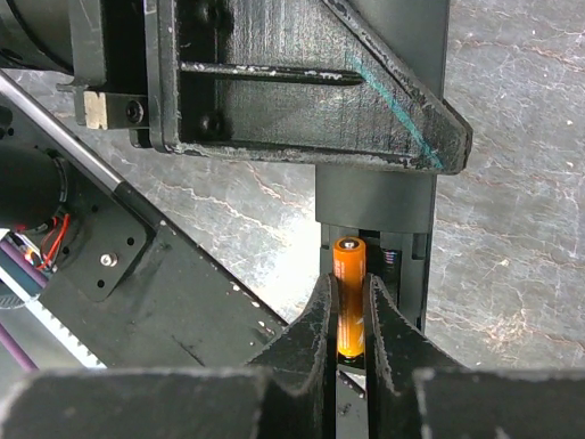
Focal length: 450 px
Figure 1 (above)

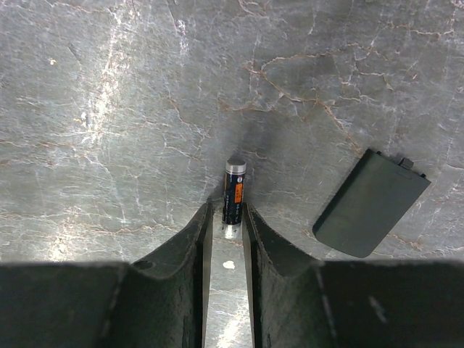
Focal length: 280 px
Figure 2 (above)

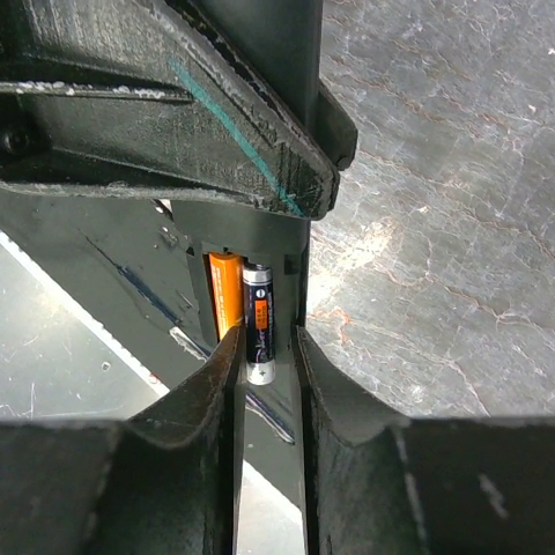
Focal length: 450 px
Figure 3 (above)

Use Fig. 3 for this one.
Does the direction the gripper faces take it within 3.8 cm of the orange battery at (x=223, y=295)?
Yes
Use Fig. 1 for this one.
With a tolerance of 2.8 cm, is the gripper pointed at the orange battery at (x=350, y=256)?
Yes
